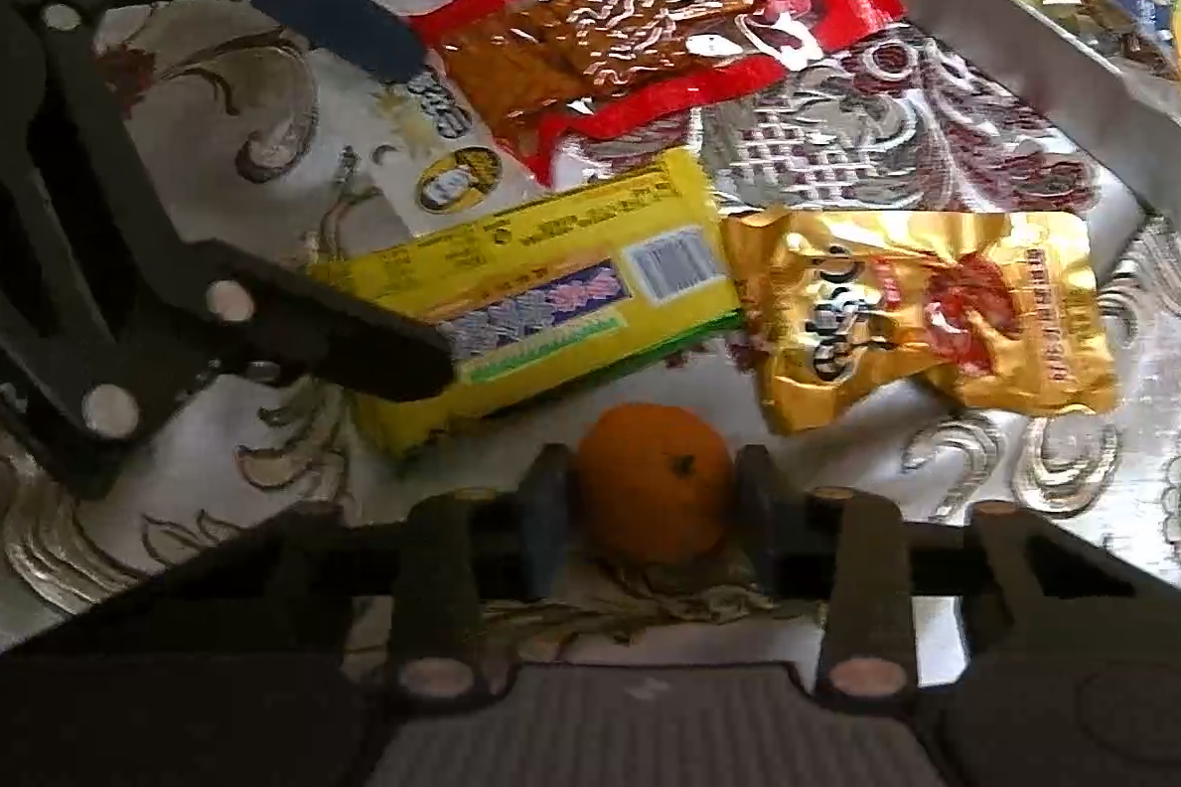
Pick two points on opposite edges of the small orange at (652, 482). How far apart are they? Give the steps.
Real size ~ 3.3 cm
Endpoints: (652, 403), (652, 563)
Size in the image = 563 - 403 = 160 px
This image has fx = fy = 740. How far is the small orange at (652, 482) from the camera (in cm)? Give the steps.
Depth = focal length * real size / size in the image = 740 * 3.3 / 160 = 15.3 cm
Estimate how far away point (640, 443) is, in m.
0.144
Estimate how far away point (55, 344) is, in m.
0.067
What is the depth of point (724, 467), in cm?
14.4
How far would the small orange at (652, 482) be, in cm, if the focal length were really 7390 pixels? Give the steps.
Depth = focal length * real size / size in the image = 7390 * 3.3 / 160 = 152.4 cm
